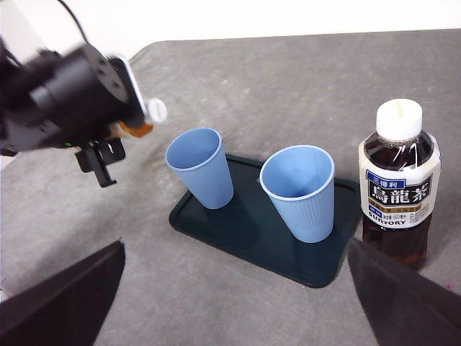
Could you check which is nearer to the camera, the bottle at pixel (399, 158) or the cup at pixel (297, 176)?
the bottle
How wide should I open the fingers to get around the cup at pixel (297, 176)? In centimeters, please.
7.4 cm
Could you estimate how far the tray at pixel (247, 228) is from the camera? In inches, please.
18.0 in
